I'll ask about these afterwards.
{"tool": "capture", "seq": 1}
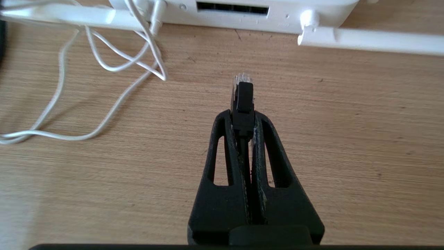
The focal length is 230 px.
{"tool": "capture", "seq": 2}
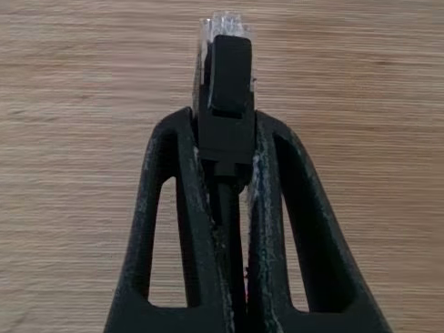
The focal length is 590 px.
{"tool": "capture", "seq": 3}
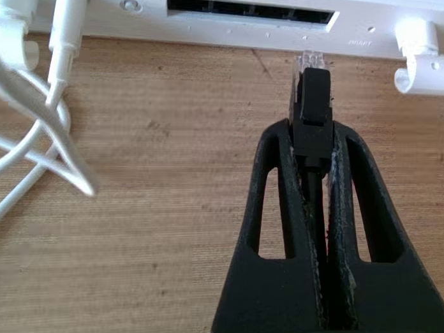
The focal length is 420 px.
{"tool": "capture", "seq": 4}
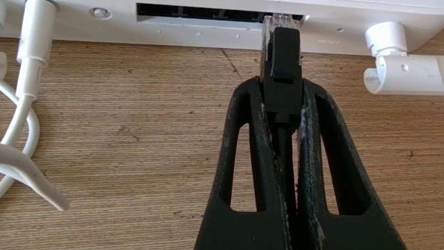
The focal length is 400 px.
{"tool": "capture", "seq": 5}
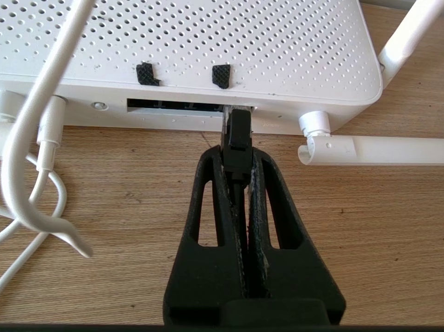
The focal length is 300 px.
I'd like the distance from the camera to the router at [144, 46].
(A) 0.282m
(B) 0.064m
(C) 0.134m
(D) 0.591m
C
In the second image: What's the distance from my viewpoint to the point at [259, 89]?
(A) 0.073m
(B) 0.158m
B
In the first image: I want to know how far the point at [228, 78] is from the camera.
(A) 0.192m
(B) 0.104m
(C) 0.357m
A
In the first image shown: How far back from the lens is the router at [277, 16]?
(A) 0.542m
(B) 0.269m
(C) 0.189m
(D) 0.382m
C
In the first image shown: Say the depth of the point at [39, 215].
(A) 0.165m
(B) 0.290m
A
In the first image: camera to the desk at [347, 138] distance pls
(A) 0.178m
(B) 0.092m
A
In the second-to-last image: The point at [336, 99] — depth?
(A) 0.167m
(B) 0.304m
A
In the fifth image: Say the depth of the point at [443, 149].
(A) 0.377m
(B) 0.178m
B
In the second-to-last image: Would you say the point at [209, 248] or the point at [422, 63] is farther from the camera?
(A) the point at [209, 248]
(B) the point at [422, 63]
B
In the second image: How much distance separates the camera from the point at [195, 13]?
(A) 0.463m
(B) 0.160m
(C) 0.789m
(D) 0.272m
B
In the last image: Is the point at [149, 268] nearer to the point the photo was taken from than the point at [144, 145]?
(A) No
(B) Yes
B
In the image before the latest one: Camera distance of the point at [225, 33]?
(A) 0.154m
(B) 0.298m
A
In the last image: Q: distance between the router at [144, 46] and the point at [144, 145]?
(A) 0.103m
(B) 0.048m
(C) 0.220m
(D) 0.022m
B
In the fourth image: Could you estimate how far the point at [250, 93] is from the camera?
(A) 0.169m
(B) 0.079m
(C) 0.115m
C
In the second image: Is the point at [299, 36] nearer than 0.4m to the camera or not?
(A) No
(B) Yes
B
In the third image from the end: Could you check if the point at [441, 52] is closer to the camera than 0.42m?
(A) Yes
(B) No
A
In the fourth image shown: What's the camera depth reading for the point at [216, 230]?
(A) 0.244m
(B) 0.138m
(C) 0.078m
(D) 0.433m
C
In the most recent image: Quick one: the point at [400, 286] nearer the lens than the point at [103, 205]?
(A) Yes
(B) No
B
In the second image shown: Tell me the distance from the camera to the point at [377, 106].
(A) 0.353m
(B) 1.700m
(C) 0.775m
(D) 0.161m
D
